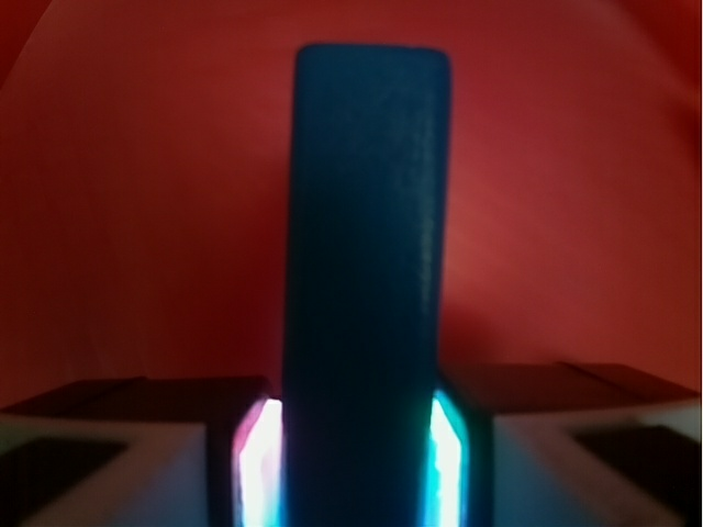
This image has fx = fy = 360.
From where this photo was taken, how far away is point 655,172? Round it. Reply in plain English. Point 655,172 is at a depth of 0.10 metres.
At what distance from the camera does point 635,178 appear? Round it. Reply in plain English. The distance between the lens and point 635,178 is 0.10 metres.
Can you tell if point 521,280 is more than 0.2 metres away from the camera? No
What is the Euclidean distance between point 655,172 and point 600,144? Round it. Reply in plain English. The straight-line distance between point 655,172 and point 600,144 is 0.02 metres.
